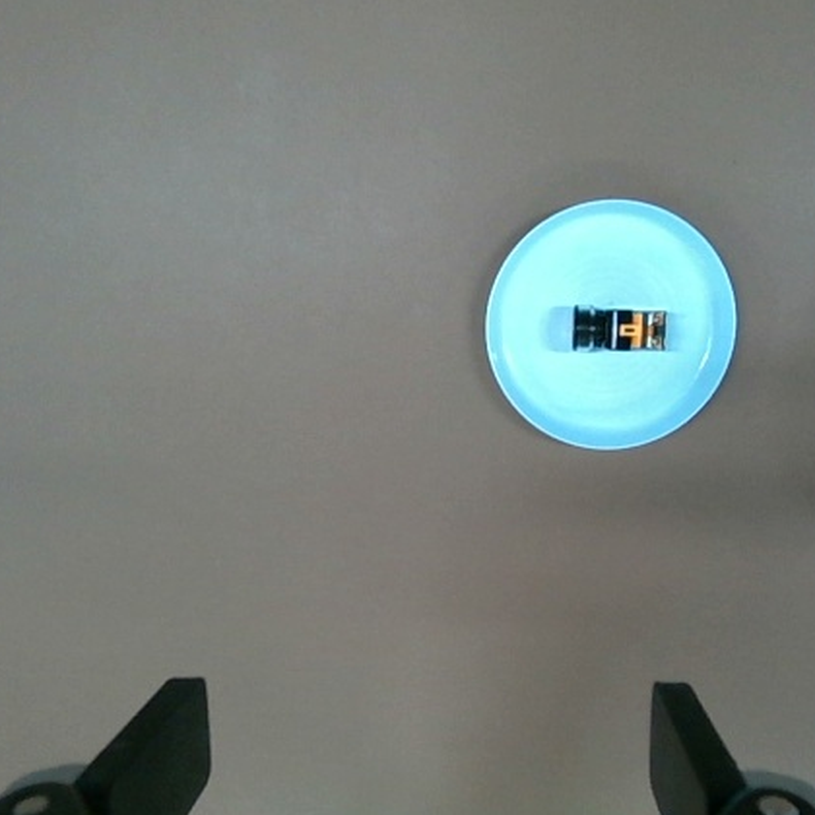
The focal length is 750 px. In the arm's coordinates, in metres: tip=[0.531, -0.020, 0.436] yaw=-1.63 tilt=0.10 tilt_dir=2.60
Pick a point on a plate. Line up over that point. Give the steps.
Plate: at (528, 383)
Where the gripper would land: (491, 417)
Error right in the picture: about 0.029 m
Error up in the picture: about 0.028 m
Picture right, in the arm's axes = (cos(yaw), sin(yaw)) = (cos(-1.63), sin(-1.63)) = (-0.059, -0.998)
Picture up, in the arm's axes = (-sin(yaw), cos(yaw)) = (0.998, -0.059)
Move = error right * picture right + error up * picture up = 0.029 * (-0.059, -0.998) + 0.028 * (0.998, -0.059) = (0.026, -0.031) m
Goal = tip + move = (0.531, -0.020) + (0.026, -0.031) = (0.557, -0.051) m
Length of the move = sqrt(0.026^2 + (-0.031)^2) = 0.040 m
Already lined up (within 0.02 m)? 0.040 >= 0.02, so no
